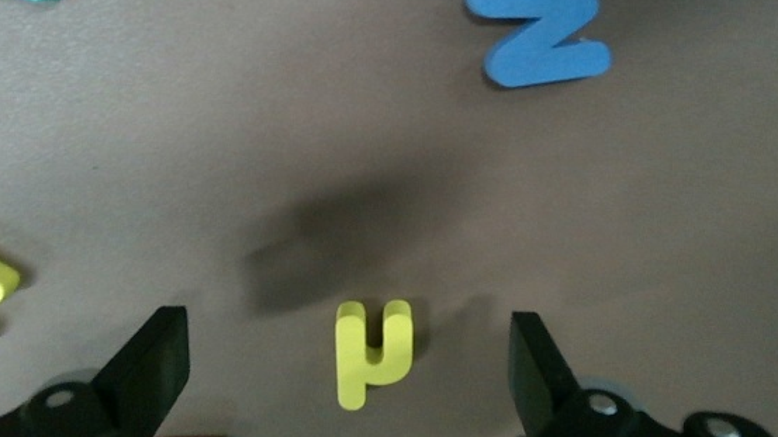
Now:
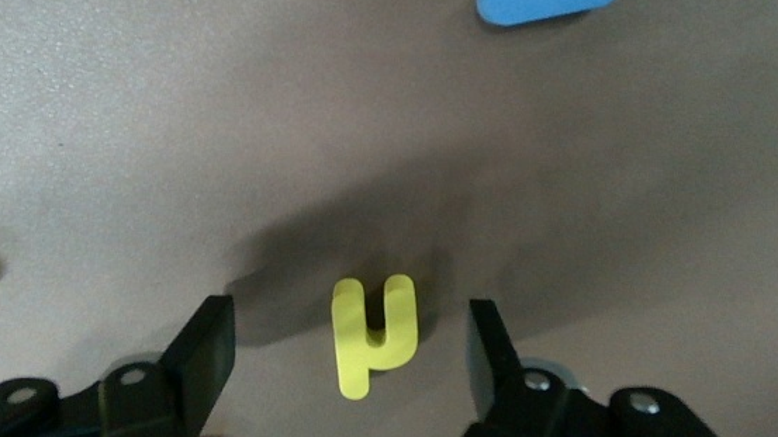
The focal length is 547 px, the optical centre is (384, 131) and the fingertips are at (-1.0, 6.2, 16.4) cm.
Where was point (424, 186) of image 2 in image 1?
[424, 223]
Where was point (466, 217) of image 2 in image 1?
[462, 251]
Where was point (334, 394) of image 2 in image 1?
[333, 404]
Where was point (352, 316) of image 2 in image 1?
[353, 336]
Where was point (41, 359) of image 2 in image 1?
[63, 356]
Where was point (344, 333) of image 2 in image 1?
[345, 351]
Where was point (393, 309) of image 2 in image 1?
[391, 331]
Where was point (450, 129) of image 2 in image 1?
[452, 172]
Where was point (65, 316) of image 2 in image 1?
[88, 320]
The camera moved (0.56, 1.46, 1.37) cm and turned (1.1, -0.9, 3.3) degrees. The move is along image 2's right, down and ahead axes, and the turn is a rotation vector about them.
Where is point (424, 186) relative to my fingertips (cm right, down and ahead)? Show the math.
Same point in image 1: (424, 223)
Lens distortion: small
With the camera's turn undone = (424, 223) rotated by (-1.1, 0.9, -3.3) degrees = (438, 231)
Disparity in y = 231 - 186 = 45 px
Pixels from centre = 231 - 131 = 100 px
Depth = (focal length * move down - pixels from centre * move ahead) / disparity = (547 * 1.46 - 100 * 1.37) / 45 = (798.62 - 137) / 45 = 661.62 / 45 = 14.7 cm
Right of the camera = (x - centre x) * depth / focal length = (424 - 384) * 14.7 / 547 = 1.1 cm
Down from the camera = (y - centre y) * depth / focal length = (186 - 131) * 14.7 / 547 = 1.5 cm
From the fingertips = (right, down, depth) - fingertips = (1.1, 1.5, 14.7) - (-1.0, 6.2, 16.4) = (2.1, -4.7, -1.7) cm
If I closed now, would that point be between the fingertips? no
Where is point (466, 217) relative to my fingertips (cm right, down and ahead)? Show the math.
Same point in image 1: (462, 251)
Lens distortion: small
With the camera's turn undone = (462, 251) rotated by (-1.1, 0.9, -3.3) degrees = (478, 257)
Disparity in y = 257 - 217 = 40 px
Pixels from centre = 257 - 131 = 126 px
Depth = (focal length * move down - pixels from centre * move ahead) / disparity = (547 * 1.46 - 126 * 1.37) / 40 = (798.62 - 172.62) / 40 = 626 / 40 = 15.7 cm
Right of the camera = (x - centre x) * depth / focal length = (466 - 384) * 15.7 / 547 = 2.4 cm
Down from the camera = (y - centre y) * depth / focal length = (217 - 131) * 15.7 / 547 = 2.5 cm
From the fingertips = (right, down, depth) - fingertips = (2.4, 2.5, 15.7) - (-1.0, 6.2, 16.4) = (3.4, -3.7, -0.7) cm
If I closed now, would that point be between the fingertips? no
